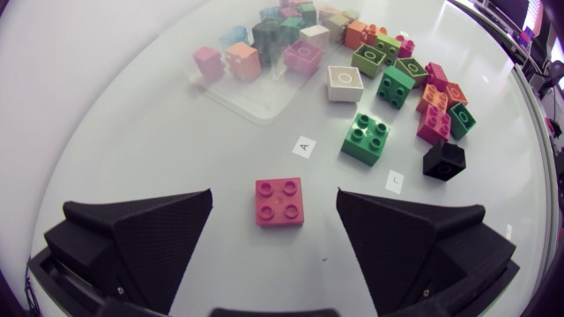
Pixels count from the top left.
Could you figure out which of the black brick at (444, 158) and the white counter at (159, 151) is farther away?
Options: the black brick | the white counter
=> the white counter
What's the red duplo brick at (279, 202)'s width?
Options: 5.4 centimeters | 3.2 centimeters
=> 3.2 centimeters
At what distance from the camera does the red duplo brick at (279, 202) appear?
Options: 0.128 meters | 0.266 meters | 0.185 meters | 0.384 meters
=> 0.128 meters
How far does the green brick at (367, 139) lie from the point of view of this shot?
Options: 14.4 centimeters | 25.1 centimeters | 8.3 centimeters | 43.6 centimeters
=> 14.4 centimeters
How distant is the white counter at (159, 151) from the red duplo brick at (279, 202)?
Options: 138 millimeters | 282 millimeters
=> 138 millimeters
